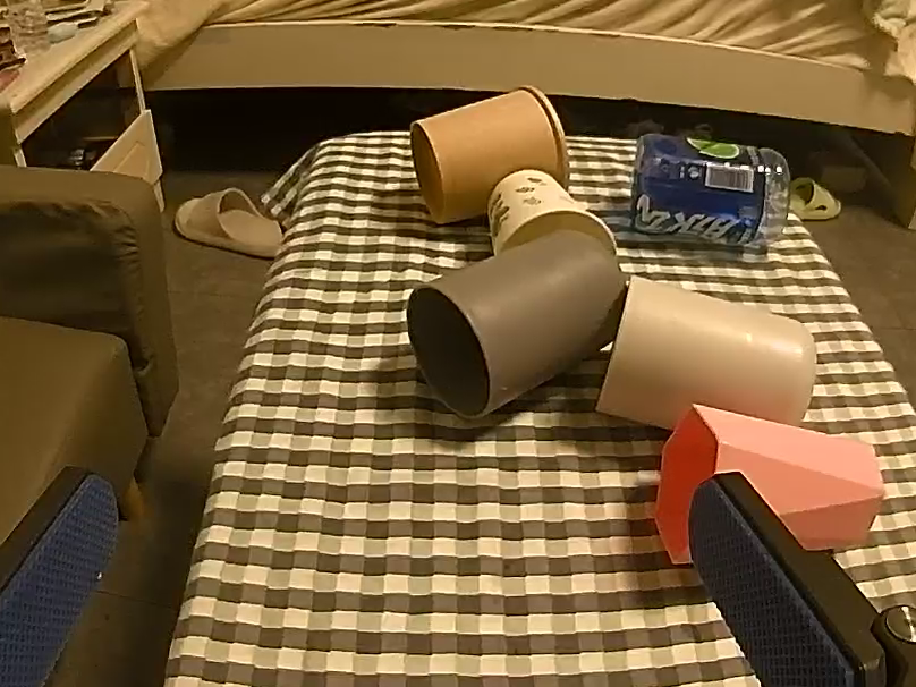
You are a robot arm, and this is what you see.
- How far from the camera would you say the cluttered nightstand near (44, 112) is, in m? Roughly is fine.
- Approximately 0.95 m.
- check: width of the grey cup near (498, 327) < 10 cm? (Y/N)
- Y
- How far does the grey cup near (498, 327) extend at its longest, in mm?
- Somewhere around 116 mm.
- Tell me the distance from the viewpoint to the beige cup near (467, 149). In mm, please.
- 448 mm.
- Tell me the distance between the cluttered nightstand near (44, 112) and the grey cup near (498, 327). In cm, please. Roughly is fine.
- Estimated: 91 cm.
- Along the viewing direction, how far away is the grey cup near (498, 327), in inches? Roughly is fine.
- Roughly 13 in from the viewpoint.
